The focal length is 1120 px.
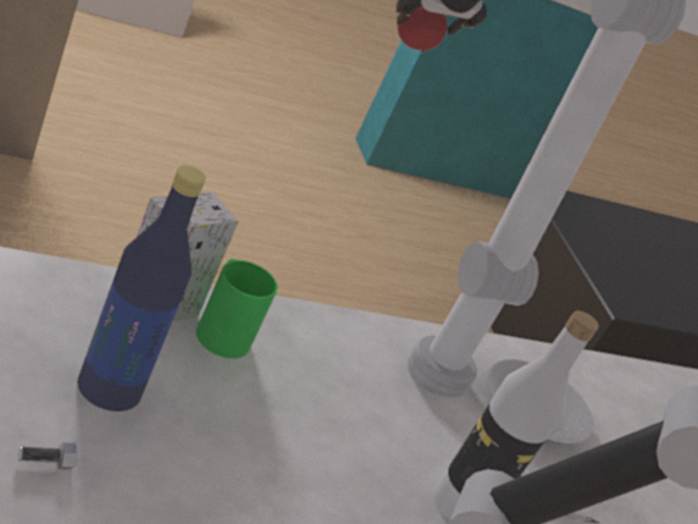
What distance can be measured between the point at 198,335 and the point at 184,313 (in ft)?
0.12

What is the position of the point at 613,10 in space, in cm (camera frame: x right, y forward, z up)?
(29.6, 127.5, 28.1)

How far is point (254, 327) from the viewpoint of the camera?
138.9 cm

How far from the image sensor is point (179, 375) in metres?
1.34

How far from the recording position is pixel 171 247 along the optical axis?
45.14 inches

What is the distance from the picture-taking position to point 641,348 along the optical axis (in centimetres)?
282.6

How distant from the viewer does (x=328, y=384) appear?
1.44m

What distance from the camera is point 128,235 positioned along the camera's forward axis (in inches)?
113.16

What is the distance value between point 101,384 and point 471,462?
0.43 metres

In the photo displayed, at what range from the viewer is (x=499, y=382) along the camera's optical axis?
5.198 feet

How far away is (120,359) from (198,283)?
0.22 metres

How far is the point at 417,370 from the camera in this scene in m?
1.52

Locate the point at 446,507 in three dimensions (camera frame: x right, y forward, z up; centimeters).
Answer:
(11.5, 132.9, -29.1)

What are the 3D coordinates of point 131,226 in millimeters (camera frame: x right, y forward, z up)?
(-566, 2909, 92)

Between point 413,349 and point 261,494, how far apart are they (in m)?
0.38

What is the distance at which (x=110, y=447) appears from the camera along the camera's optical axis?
1.20 metres
